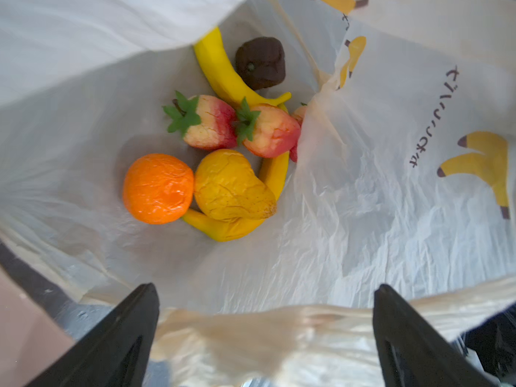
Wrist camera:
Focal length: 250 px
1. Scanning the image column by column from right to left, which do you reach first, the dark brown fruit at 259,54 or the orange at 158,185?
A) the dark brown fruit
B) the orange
A
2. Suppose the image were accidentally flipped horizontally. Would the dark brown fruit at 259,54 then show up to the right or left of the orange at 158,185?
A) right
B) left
B
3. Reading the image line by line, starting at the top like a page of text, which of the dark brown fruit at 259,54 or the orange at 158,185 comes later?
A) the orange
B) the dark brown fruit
A
